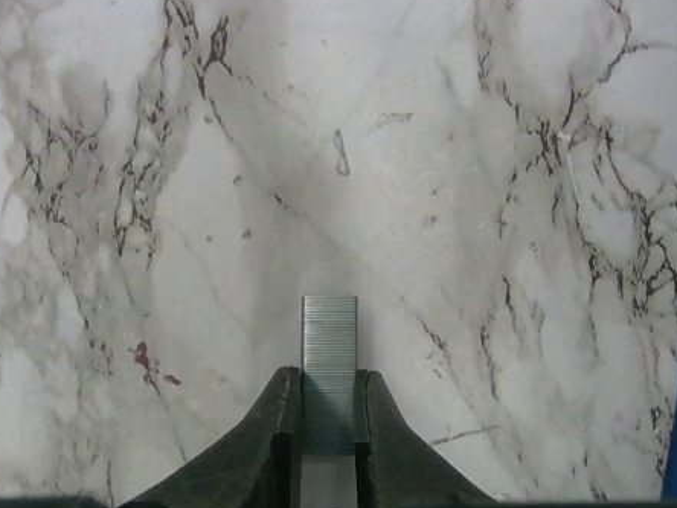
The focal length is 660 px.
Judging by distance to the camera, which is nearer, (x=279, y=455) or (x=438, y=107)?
(x=279, y=455)

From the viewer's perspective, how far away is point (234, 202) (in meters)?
0.170

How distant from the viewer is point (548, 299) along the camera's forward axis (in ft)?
0.520

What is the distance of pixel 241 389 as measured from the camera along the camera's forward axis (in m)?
0.156

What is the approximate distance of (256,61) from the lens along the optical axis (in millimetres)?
182

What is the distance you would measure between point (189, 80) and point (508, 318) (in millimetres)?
104

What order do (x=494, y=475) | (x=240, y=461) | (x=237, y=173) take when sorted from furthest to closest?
(x=237, y=173) → (x=494, y=475) → (x=240, y=461)

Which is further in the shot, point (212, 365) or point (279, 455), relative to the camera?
point (212, 365)

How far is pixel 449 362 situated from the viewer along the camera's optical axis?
0.509 ft

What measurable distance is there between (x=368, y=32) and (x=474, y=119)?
38 mm

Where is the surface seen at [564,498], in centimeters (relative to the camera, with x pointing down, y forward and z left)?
(5.5, 14.5, -5.1)

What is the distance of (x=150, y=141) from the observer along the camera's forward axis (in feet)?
0.579

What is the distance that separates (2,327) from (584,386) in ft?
0.464

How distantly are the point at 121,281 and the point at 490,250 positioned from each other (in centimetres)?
9.1

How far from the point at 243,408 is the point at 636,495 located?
0.303 feet

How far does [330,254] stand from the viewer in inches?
6.49

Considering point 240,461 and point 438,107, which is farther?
point 438,107

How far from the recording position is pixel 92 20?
188mm

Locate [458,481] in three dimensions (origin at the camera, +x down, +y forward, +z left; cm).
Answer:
(2.9, 8.2, -1.5)

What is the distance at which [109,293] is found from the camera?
0.539ft

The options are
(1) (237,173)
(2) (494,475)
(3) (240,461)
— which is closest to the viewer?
(3) (240,461)

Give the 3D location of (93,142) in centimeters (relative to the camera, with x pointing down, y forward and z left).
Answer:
(-2.9, 17.7, 6.4)

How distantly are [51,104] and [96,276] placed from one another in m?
0.051
